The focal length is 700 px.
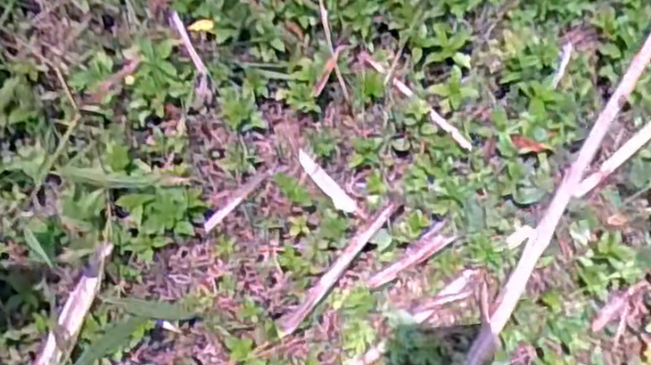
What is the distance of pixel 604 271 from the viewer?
2.372ft

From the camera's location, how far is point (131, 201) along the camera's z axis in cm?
76.4

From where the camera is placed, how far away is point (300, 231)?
2.424ft

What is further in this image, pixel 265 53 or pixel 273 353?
pixel 265 53

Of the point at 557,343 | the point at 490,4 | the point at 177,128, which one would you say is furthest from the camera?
the point at 490,4

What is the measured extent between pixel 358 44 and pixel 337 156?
157 millimetres

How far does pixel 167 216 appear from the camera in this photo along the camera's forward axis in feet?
2.403

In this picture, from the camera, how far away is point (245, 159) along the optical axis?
30.64 inches

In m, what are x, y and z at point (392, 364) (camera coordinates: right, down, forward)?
(0.069, 0.186, 0.710)

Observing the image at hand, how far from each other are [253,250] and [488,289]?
25.0 centimetres

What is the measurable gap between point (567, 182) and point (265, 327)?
35.7 centimetres

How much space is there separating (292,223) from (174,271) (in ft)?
0.481

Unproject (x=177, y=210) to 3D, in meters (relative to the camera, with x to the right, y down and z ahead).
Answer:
(-0.157, 0.030, 0.742)

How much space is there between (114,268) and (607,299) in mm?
516

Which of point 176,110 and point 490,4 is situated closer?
point 176,110

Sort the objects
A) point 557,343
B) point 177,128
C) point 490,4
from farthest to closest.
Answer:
point 490,4 → point 177,128 → point 557,343

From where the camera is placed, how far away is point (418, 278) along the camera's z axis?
29.15 inches

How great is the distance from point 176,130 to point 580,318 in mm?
480

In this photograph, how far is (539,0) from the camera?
0.910 m

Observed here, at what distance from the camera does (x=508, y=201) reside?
759mm

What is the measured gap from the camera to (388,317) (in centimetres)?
72.9

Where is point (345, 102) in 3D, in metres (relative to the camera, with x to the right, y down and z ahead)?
(0.024, -0.096, 0.838)
